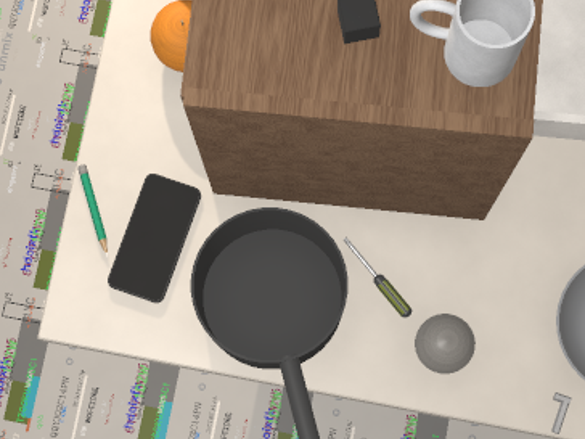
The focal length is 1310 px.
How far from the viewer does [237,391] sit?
6.850 ft

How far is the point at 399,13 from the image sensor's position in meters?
1.207

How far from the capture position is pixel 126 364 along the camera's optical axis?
2.100m

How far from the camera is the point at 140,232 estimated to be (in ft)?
4.976

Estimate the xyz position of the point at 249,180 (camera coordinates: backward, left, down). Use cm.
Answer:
(-145.1, 4.7, -4.2)

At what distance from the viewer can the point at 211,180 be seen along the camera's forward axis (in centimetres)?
147.1

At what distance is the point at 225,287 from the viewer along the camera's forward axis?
4.939 ft

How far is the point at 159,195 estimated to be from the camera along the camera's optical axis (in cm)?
152.5

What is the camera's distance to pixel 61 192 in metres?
2.162

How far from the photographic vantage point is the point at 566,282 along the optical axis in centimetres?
150.3
